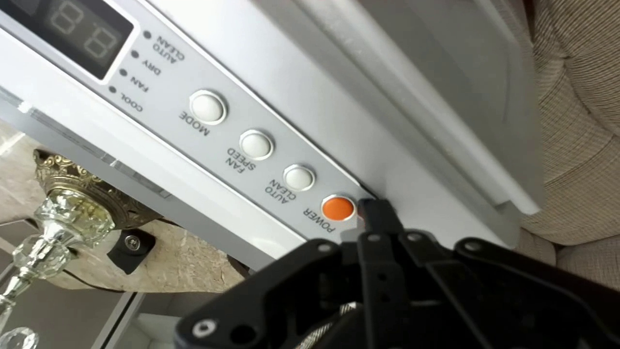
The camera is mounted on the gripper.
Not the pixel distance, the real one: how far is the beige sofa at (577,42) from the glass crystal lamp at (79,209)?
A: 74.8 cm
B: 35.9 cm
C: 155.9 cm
A
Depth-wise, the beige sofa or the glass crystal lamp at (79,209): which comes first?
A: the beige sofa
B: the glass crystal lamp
A
